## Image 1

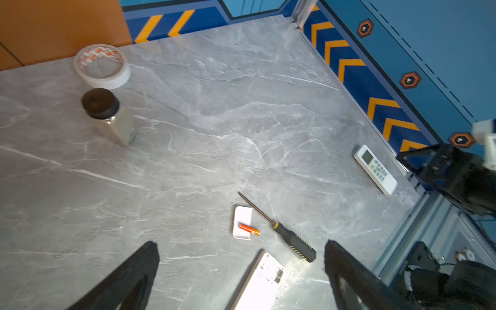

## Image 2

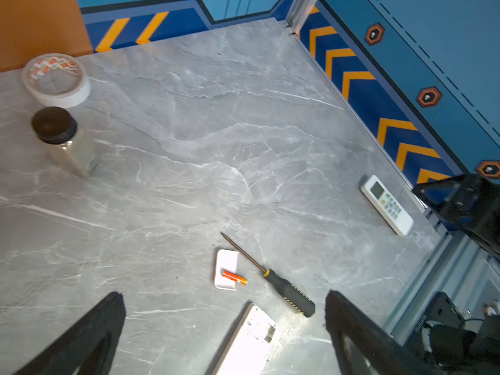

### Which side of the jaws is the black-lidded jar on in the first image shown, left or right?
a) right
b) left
b

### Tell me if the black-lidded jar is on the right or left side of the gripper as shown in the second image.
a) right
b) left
b

